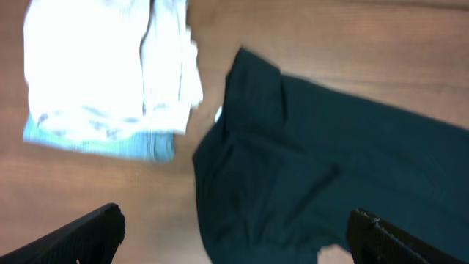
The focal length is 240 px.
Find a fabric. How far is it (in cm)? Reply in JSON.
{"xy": [108, 94], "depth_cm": 38.9}
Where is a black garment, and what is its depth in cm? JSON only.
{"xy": [311, 153], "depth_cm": 44.3}
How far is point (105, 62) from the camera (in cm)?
38.7
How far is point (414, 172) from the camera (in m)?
0.441
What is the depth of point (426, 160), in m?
0.444
